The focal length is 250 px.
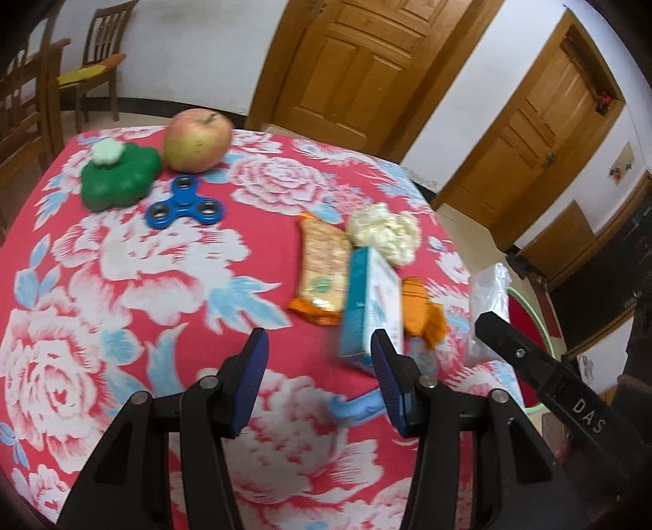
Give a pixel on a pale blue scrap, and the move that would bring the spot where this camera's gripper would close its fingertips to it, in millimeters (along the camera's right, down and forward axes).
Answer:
[354, 407], offset (21, 54, 13)

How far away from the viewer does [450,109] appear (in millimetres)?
1076

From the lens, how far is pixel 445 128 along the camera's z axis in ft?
3.86

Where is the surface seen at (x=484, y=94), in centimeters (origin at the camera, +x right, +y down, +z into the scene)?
(92.8, -100.2, 94.0)

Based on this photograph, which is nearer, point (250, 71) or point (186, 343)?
point (186, 343)

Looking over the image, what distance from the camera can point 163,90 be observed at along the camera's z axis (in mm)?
1050

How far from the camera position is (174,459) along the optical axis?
3.64 inches

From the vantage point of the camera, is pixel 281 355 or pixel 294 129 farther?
pixel 294 129

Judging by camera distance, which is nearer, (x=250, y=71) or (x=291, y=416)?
(x=291, y=416)

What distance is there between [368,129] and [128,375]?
5.736ft

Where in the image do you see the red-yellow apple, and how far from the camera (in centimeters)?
(197, 140), 18.2 centimeters

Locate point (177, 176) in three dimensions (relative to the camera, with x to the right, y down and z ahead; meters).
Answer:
(-0.144, -0.092, 0.205)

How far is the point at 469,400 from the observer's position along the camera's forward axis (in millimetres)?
67

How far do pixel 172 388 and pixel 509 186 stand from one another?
235.1 cm

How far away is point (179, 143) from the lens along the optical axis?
0.18m

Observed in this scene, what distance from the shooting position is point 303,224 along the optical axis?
0.21 meters

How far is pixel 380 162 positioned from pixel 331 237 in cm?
26.5

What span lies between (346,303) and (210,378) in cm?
11.0

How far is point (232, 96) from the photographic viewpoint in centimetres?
115.2
